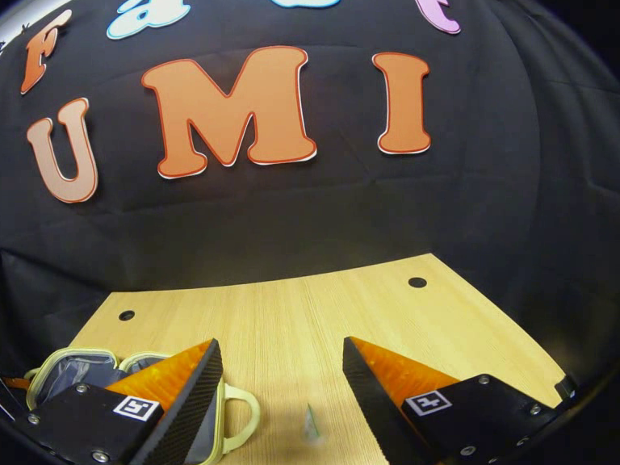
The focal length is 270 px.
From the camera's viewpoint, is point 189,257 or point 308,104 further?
point 189,257

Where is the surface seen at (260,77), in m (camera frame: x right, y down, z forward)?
(-0.089, -0.359, 0.437)

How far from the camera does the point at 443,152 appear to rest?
0.605 m

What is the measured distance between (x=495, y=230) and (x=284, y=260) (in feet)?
2.476

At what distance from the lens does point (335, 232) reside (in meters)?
0.675

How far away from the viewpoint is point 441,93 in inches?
20.36

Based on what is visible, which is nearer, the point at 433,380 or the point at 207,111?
the point at 433,380

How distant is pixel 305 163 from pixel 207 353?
1.667 feet

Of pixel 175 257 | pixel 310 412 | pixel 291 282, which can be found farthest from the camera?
pixel 291 282

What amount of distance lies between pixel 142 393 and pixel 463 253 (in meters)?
0.946

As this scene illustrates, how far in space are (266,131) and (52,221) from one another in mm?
695

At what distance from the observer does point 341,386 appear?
374 mm

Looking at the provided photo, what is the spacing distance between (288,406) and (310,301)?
0.320 meters

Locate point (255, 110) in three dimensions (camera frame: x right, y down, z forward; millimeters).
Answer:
(-104, -287, 472)

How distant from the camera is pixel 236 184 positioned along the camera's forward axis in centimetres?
55.7

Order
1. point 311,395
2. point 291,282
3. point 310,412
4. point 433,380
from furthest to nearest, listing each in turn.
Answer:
point 291,282 → point 311,395 → point 310,412 → point 433,380

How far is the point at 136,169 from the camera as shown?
48.4cm

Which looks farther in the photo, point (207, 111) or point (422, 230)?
point (422, 230)

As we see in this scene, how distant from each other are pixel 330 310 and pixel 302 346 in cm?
13.6

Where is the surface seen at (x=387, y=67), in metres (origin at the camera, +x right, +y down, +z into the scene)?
(0.199, -0.427, 0.468)

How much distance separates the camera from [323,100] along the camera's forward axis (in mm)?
491

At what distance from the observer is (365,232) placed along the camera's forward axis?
0.691 m

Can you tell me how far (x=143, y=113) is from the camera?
42.0 centimetres
